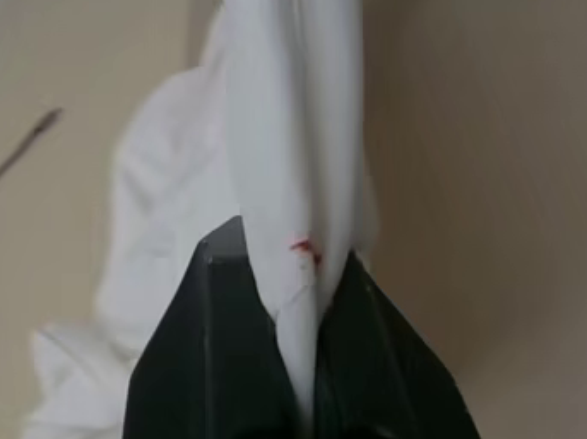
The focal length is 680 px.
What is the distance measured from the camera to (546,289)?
0.844ft

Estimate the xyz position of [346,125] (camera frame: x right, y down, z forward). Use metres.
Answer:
(0.005, -0.010, 0.070)

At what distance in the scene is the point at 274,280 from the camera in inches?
2.61

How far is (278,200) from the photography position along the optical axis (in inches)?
2.65

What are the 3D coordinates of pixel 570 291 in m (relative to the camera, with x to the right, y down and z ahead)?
(0.097, 0.025, 0.252)

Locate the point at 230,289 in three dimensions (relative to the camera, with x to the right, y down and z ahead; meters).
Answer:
(-0.006, 0.007, 0.066)

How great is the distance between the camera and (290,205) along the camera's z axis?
6.7 cm

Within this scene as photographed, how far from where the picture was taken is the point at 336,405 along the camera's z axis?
62 millimetres

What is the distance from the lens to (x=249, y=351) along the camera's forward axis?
0.204 ft

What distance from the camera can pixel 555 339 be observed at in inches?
9.76

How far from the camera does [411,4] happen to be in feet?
1.191

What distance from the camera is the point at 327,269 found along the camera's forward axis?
0.224 feet
